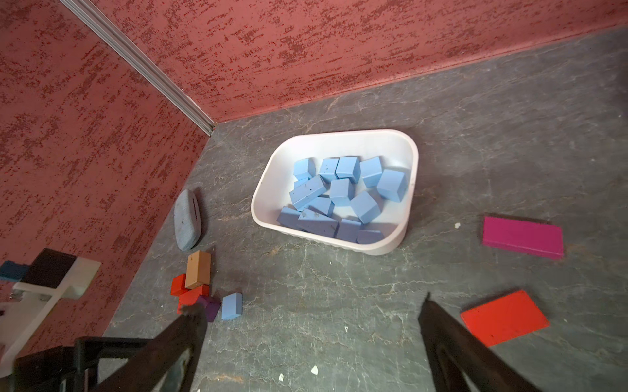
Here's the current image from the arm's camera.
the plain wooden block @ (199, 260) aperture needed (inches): 1.6
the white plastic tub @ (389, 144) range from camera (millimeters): 319
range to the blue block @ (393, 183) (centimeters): 30.3
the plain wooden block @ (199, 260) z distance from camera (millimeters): 415
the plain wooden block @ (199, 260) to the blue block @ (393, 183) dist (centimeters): 36.6
